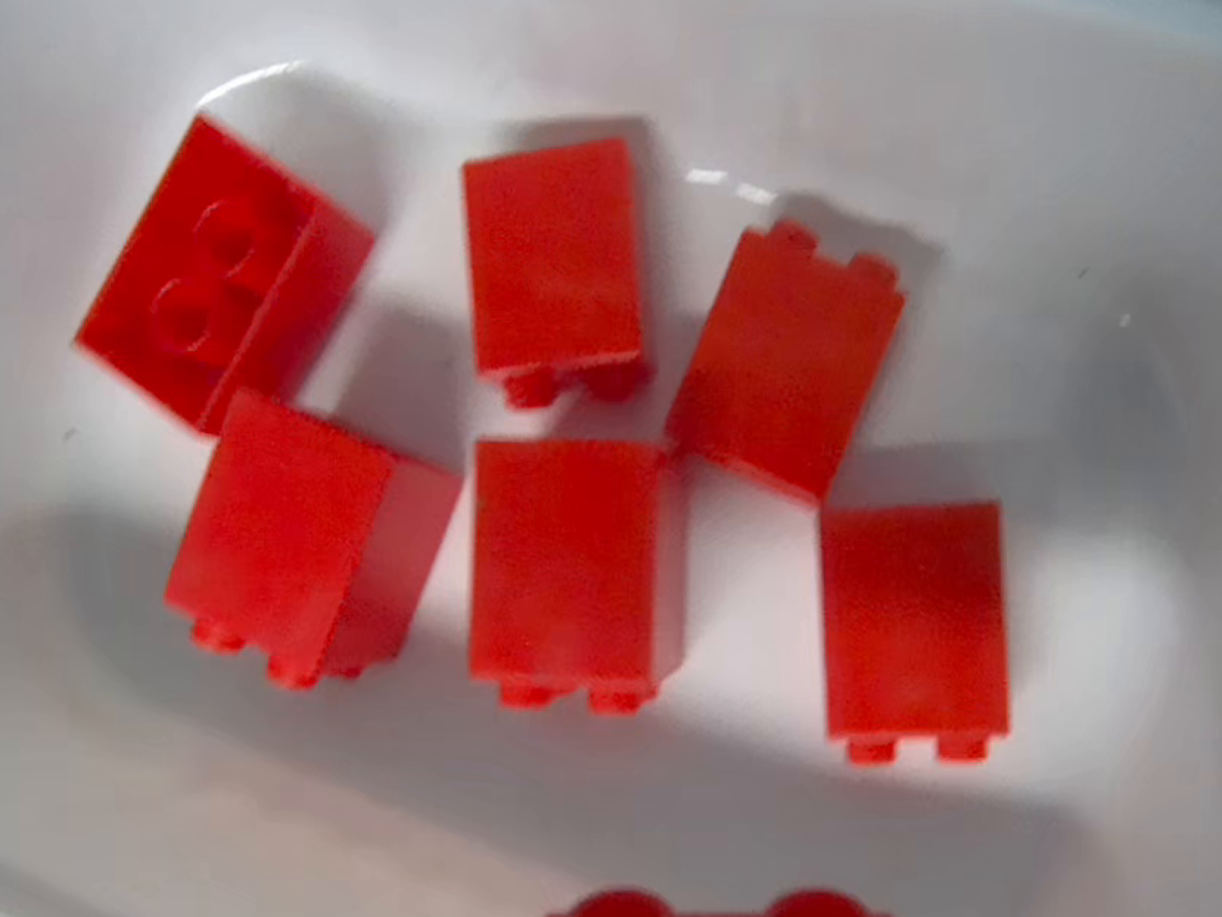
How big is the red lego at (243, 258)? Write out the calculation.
Physical span ≈ 4.7 cm
Endpoints: (162, 405), (289, 176)
Span in pixels = √((289 − 162)² + (405 − 176)²) = 262 px
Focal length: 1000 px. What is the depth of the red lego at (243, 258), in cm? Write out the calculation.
Distance = focal length × physical span ÷ span in pixels = 1000 × 4.7 ÷ 262 = 17.9 cm
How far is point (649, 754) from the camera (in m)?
0.195
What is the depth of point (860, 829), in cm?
18.9
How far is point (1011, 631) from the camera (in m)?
0.186
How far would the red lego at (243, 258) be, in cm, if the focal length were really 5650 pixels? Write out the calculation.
Distance = focal length × physical span ÷ span in pixels = 5650 × 4.7 ÷ 262 = 101.4 cm
